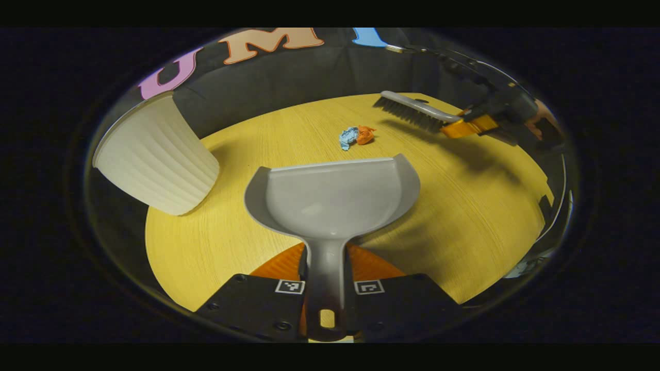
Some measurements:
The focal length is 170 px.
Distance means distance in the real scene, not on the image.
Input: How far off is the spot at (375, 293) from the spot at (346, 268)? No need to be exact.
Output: 0.03 meters
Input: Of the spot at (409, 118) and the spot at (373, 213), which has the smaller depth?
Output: The spot at (373, 213)
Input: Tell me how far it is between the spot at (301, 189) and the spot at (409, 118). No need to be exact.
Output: 0.23 meters
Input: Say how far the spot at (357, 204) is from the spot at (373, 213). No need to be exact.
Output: 0.02 meters
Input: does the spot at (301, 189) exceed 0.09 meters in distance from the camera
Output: Yep
